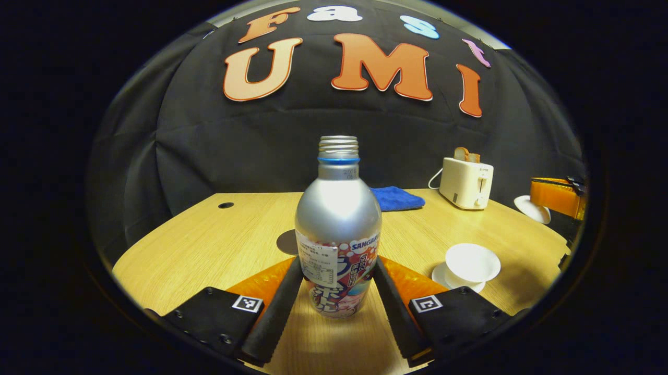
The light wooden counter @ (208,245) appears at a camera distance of 0.24m.
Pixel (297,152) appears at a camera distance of 0.52m.
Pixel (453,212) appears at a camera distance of 0.37m.
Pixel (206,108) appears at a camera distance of 0.42m.
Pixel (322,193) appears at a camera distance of 0.10m.
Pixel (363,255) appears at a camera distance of 0.10m.
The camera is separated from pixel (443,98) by 0.44m.
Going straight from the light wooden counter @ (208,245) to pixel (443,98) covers 0.86m.
